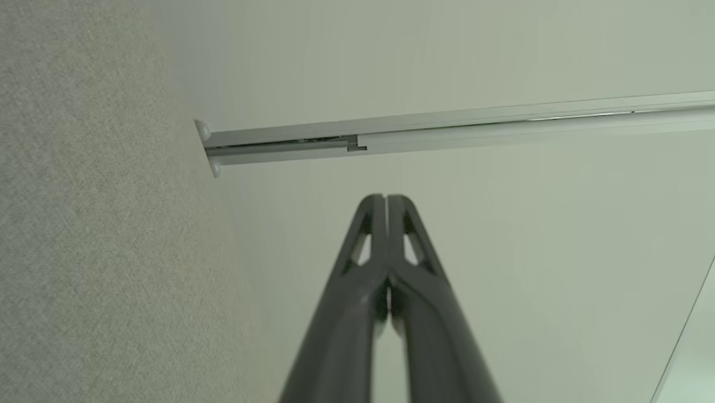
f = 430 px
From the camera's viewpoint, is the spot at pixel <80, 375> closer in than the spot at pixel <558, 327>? Yes
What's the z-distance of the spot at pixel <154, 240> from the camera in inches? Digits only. 12
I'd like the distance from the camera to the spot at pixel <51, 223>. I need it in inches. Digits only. 8
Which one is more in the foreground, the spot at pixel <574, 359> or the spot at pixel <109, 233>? spot at pixel <109, 233>
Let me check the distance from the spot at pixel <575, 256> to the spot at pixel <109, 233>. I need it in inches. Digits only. 35
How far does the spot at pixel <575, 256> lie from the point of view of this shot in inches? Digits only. 35
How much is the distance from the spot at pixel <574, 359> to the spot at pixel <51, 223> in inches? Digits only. 48
